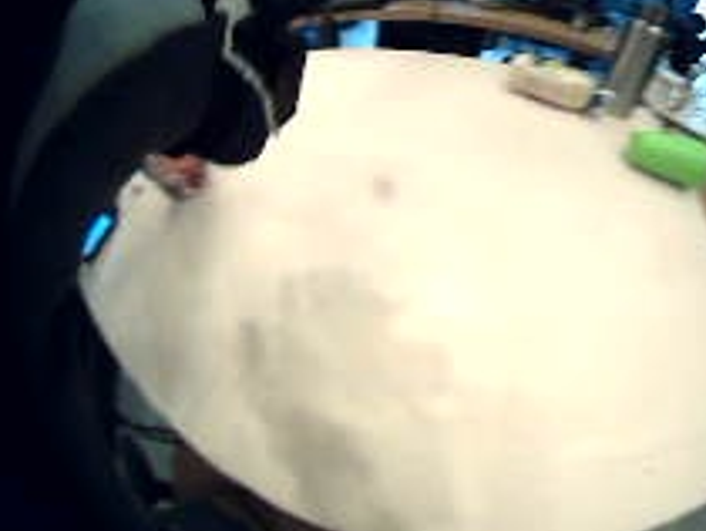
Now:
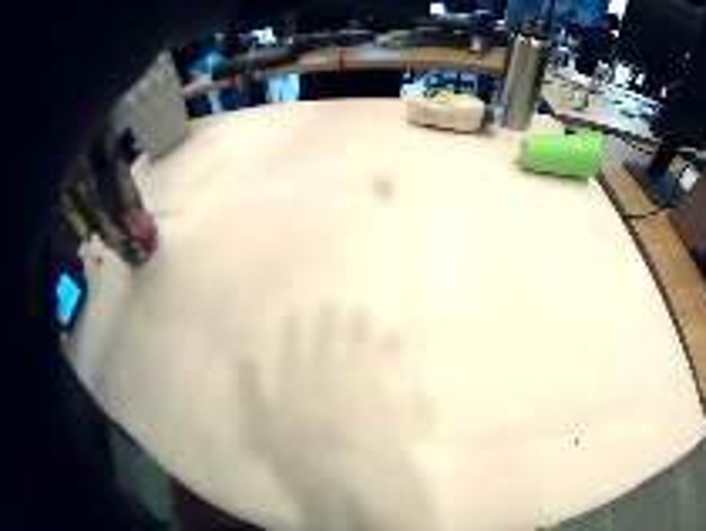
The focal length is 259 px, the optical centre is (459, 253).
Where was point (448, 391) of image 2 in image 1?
[533, 399]
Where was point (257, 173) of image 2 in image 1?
[336, 117]
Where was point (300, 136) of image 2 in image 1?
[386, 86]
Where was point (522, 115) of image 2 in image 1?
[625, 104]
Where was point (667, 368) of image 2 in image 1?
out of view
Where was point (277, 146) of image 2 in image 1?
[359, 92]
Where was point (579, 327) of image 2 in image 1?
[668, 351]
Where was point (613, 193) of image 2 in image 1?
[703, 208]
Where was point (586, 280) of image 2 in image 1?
[680, 301]
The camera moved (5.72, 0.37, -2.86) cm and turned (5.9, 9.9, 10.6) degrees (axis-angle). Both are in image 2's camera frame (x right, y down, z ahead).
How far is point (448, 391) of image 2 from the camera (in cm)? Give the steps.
Match in image 1: (533, 399)
Lens distortion: too large to triangulate
Depth: about 20.5 cm
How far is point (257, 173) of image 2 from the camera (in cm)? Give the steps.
Match in image 1: (336, 117)
Lens distortion: too large to triangulate
Depth: about 34.5 cm
